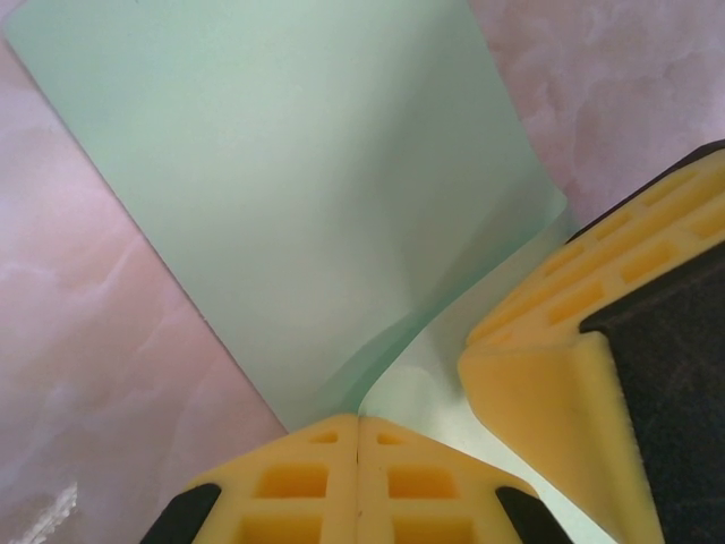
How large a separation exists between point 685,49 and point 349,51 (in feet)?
0.376

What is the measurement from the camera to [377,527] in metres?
0.054

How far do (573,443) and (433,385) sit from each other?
0.041 meters

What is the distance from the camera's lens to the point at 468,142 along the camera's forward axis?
116 millimetres

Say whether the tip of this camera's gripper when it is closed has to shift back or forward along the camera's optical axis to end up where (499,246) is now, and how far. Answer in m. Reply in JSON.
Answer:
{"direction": "forward", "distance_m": 0.022}

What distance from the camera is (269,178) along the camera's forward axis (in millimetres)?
101

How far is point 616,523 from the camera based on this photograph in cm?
6.2

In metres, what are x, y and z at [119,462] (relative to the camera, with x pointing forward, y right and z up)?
(0.088, -0.047, -0.037)

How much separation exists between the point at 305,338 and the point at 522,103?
0.087 m

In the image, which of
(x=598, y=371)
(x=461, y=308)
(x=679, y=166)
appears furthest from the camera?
(x=461, y=308)

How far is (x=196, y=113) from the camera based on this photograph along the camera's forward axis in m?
0.097

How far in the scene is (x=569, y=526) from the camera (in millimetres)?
116

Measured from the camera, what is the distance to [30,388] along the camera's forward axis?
0.085 metres

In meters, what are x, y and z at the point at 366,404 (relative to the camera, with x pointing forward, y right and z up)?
(0.099, 0.003, -0.029)

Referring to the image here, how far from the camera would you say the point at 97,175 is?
9.1 centimetres

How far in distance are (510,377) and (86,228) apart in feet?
0.286

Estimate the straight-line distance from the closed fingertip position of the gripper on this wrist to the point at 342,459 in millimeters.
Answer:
23

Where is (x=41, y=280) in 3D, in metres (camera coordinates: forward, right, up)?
(0.087, -0.062, -0.001)

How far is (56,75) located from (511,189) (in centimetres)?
10.8

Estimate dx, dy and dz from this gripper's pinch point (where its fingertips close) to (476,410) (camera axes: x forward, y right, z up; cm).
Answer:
(0.6, 2.6, 0.4)

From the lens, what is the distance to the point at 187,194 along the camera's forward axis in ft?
0.313

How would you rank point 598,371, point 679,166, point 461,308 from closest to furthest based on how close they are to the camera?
1. point 598,371
2. point 679,166
3. point 461,308

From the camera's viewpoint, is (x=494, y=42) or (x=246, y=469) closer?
(x=246, y=469)

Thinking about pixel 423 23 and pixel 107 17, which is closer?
pixel 107 17

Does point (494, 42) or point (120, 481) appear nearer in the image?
point (120, 481)

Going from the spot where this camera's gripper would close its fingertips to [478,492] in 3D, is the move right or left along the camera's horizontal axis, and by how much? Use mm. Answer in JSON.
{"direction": "right", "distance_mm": 16}

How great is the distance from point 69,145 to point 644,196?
117 mm
